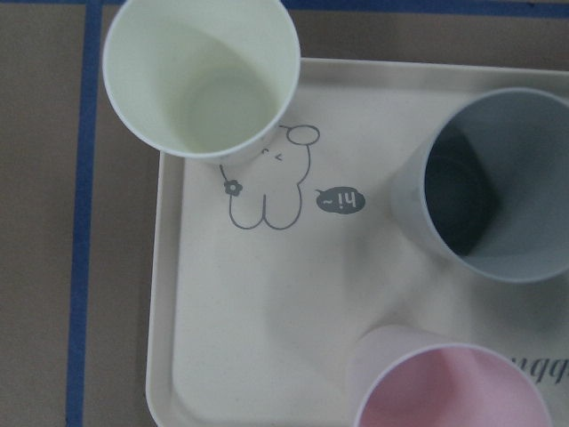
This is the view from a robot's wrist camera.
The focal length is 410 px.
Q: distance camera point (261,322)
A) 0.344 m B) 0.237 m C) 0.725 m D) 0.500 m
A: B
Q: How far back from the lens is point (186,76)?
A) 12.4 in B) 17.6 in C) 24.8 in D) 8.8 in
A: D
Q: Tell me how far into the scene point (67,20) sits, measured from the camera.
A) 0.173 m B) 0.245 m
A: B
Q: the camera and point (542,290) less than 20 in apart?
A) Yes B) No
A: A
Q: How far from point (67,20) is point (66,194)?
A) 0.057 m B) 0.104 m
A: B
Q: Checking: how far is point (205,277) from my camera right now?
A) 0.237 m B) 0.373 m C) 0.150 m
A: A
